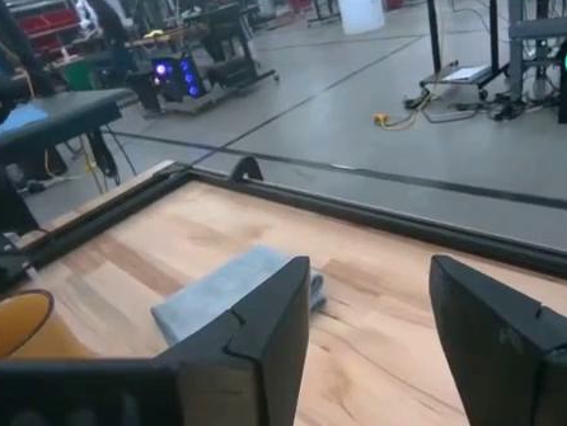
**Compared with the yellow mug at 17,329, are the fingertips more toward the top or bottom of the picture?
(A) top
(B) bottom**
(A)

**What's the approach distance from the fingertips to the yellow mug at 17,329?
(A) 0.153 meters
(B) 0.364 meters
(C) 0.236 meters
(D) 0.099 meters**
(C)

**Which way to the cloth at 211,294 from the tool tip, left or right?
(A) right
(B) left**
(B)

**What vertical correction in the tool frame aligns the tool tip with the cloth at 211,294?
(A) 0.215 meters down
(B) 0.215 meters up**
(A)

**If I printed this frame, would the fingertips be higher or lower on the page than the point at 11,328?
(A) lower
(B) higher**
(B)

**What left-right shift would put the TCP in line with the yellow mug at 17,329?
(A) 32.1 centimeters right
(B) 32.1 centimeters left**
(B)

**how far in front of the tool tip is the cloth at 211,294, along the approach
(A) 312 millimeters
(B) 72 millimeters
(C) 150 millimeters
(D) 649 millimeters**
(A)

